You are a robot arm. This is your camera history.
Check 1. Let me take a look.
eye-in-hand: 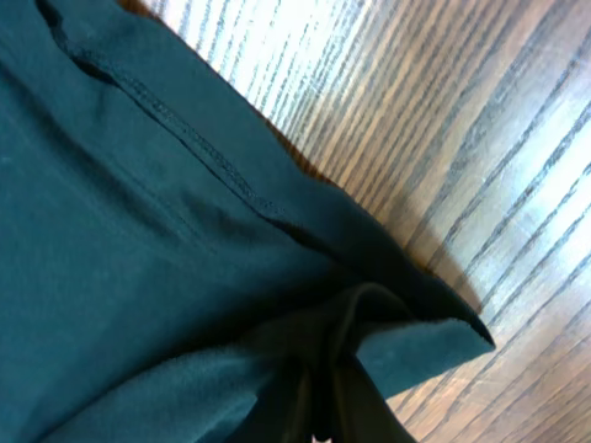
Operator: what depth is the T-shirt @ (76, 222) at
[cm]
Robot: Estimated at 16.0 cm.
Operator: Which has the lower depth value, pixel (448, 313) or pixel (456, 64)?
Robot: Should be pixel (456, 64).
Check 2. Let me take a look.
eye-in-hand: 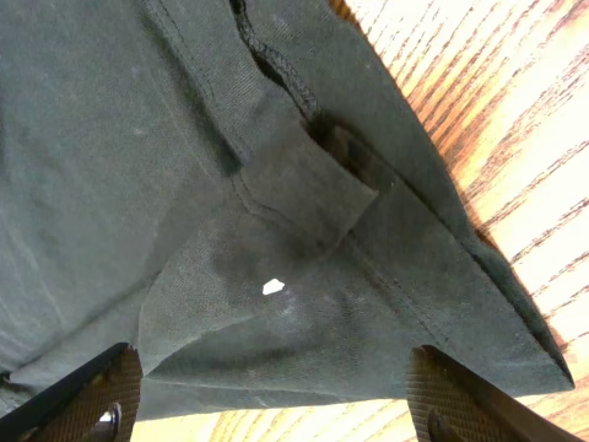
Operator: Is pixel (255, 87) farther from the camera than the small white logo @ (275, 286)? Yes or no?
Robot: no
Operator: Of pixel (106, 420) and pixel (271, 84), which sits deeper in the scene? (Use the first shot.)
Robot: Pixel (106, 420) is further away.
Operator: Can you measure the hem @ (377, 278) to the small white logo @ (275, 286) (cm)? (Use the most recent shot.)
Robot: About 3.6 cm apart.
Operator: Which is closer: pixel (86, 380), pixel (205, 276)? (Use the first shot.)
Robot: Pixel (205, 276) is in front.
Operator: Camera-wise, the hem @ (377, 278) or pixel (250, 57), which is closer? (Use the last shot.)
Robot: Pixel (250, 57), I think.
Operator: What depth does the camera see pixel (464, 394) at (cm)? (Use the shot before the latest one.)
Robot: Close to 16.2 cm.
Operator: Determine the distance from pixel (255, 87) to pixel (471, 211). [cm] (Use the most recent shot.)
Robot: The distance is about 7.0 cm.
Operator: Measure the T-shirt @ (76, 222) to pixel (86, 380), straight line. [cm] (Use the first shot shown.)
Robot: Estimated: 9.4 cm.
